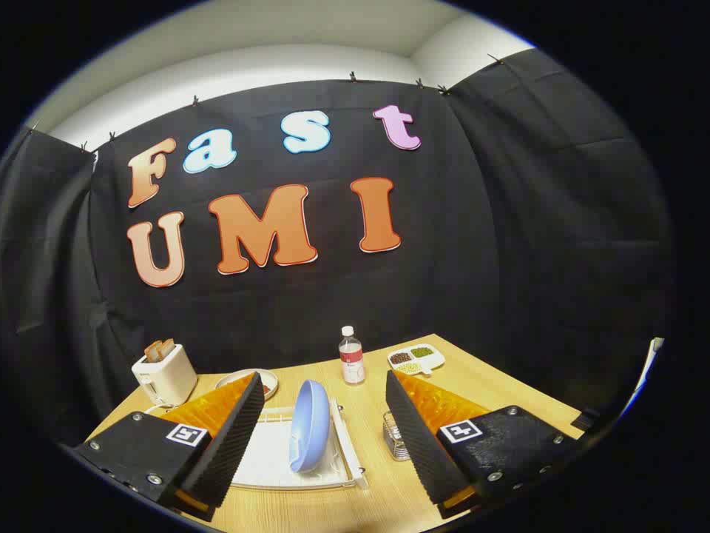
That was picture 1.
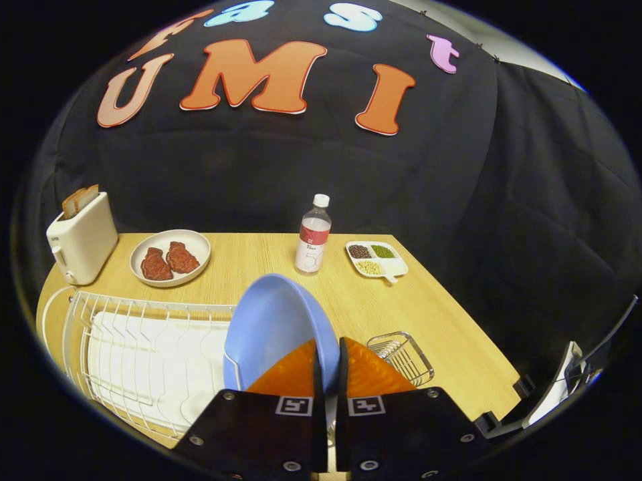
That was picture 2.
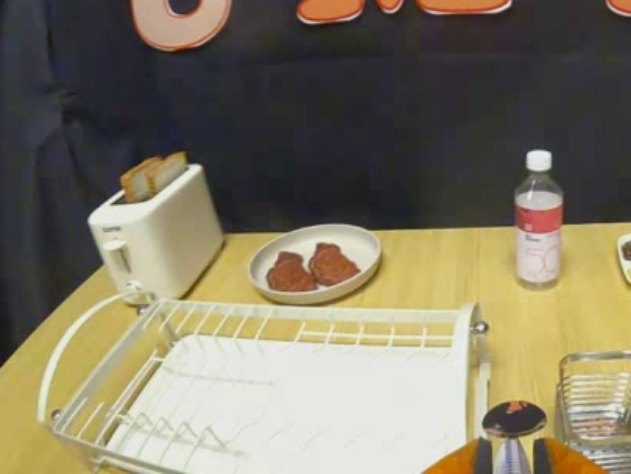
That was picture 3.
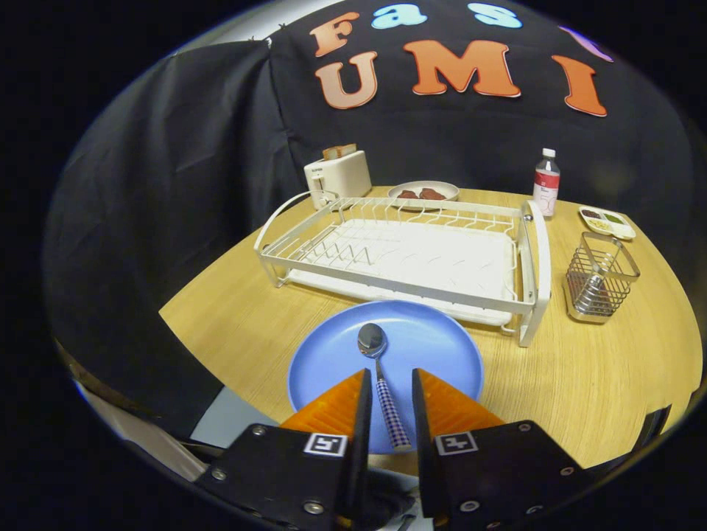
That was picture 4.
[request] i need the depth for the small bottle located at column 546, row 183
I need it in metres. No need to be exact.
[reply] 0.34
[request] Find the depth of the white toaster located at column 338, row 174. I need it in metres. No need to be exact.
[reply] 0.53
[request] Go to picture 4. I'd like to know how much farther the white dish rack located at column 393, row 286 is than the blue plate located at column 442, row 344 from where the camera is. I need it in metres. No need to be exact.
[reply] 0.04
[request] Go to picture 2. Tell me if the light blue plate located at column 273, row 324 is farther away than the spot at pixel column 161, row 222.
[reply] No
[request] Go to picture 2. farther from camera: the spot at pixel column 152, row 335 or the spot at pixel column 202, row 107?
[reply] spot at pixel column 202, row 107
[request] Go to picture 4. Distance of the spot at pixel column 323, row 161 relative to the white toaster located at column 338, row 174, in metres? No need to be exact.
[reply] 0.09
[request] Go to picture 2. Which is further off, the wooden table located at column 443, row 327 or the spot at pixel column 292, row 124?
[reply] spot at pixel column 292, row 124
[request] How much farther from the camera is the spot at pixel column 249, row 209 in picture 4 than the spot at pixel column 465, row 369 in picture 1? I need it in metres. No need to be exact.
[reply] 0.37
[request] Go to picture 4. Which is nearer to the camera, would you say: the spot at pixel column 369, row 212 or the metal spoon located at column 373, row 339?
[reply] metal spoon located at column 373, row 339
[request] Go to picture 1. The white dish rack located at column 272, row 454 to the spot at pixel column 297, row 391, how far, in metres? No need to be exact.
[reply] 0.25
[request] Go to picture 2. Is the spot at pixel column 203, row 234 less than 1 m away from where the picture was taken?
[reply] Yes
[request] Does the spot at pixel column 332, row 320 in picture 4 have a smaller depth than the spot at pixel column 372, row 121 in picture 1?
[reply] Yes
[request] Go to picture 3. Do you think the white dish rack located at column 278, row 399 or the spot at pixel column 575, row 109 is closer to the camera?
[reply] white dish rack located at column 278, row 399
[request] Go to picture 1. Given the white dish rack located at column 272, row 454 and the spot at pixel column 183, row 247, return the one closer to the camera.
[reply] white dish rack located at column 272, row 454
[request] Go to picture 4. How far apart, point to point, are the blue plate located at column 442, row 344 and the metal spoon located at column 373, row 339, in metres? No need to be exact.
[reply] 0.07
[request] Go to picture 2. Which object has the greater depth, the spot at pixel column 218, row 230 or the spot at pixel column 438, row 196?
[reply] spot at pixel column 438, row 196
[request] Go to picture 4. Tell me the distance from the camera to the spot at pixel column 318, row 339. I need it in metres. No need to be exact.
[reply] 0.24
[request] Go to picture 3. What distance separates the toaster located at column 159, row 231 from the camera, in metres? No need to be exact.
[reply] 0.64
